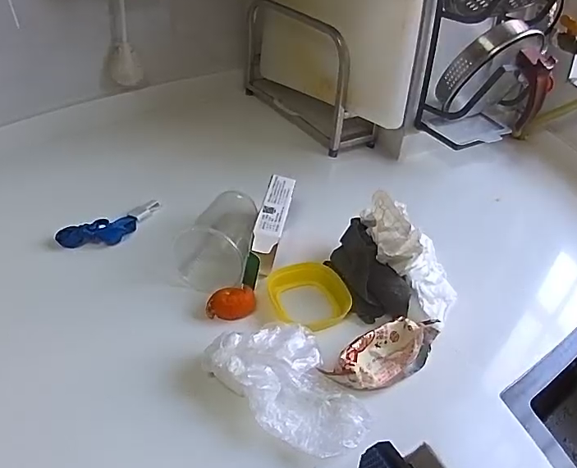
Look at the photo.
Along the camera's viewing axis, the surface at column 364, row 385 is 39.1 centimetres out.
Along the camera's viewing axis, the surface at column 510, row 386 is 42.1 centimetres out.
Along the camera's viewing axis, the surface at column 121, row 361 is 38.5 centimetres out.
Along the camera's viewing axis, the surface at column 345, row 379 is 38.6 centimetres out.
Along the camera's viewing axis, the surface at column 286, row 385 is 36.9 centimetres out.
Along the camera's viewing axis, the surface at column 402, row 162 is 68.4 centimetres out.
